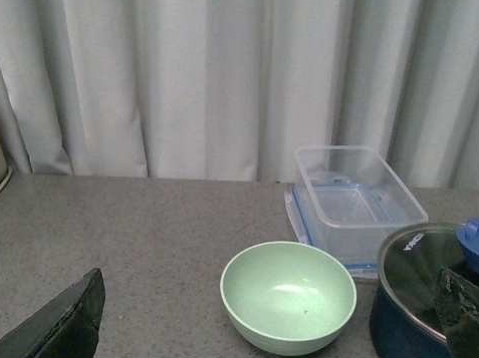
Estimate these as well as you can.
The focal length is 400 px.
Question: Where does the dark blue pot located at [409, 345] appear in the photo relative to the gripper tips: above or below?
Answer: below

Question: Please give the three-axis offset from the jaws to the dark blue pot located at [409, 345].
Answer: 0.144 m to the right, 0.213 m down, 0.148 m forward

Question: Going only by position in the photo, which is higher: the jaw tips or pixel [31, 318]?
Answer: the jaw tips

